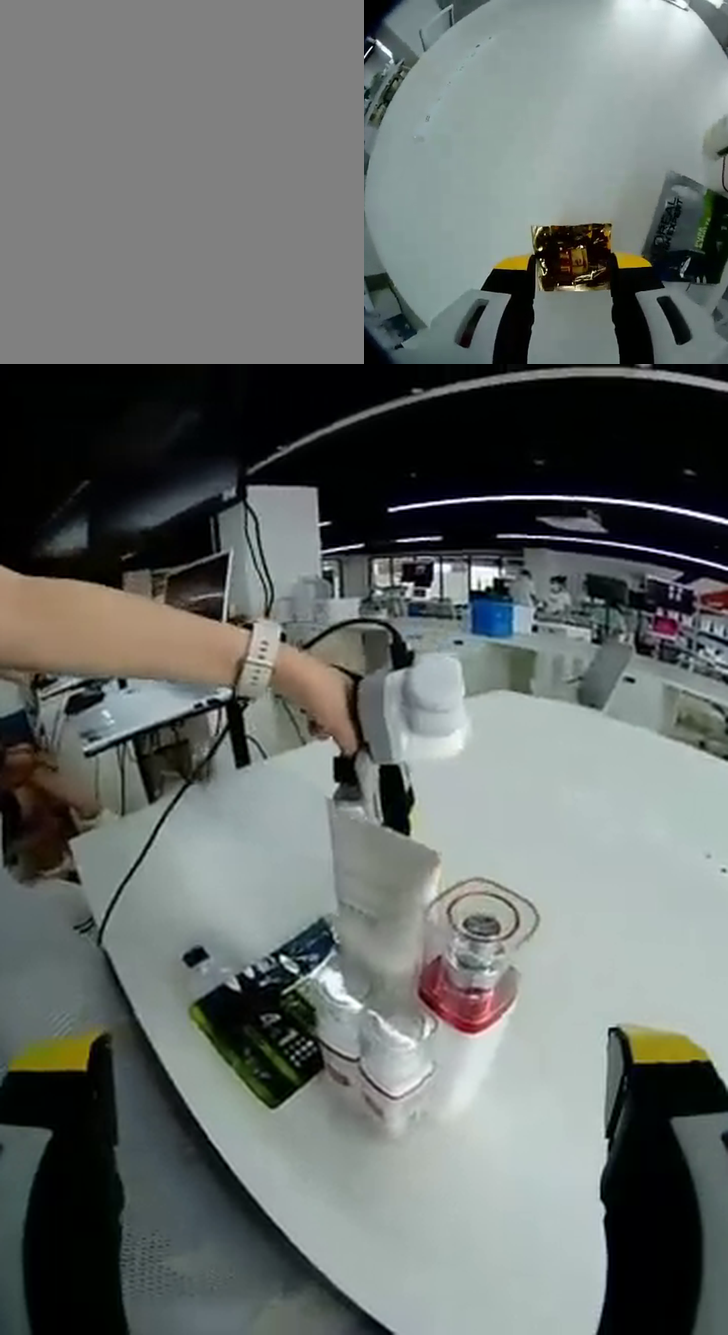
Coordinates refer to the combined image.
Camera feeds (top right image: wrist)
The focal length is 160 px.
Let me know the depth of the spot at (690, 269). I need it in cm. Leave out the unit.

10.5

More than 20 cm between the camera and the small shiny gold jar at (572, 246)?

No.

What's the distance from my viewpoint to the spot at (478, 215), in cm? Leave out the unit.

17.3

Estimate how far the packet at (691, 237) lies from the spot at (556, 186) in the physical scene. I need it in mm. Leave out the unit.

162

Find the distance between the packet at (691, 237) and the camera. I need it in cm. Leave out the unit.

11.3

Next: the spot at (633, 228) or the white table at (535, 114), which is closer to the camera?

spot at (633, 228)

